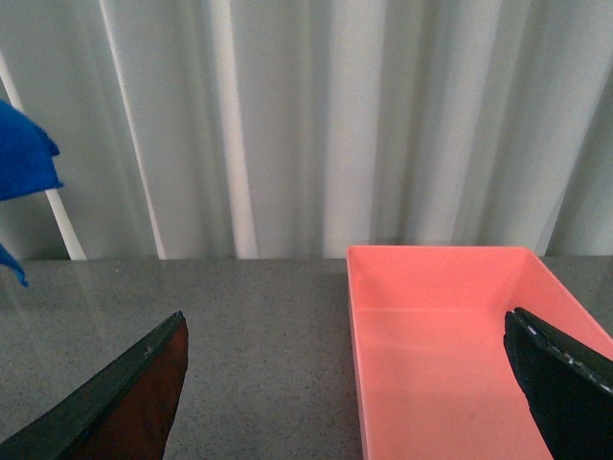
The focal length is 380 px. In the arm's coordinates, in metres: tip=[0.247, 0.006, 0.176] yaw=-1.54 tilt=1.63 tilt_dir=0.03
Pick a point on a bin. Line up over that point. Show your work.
Bin: at (442, 346)
Going straight down, the gripper lands: below the picture
Error right in the picture ≈ 0.161 m
Error up in the picture ≈ 0.298 m
Picture right, in the arm's axes = (cos(yaw), sin(yaw)) = (cos(-1.54), sin(-1.54)) = (0.031, -1.000)
Picture up, in the arm's axes = (-sin(yaw), cos(yaw)) = (1.000, 0.031)
Move = error right × picture right + error up × picture up = 0.161 × (0.031, -1.000) + 0.298 × (1.000, 0.031) = (0.303, -0.152) m
New position = tip + move = (0.247, 0.006) + (0.303, -0.152) = (0.550, -0.146) m
Length of the move = √(0.303² + (-0.152)²) = 0.339 m
Lined up already (within 0.02 m)? 0.339 ≥ 0.02, so no
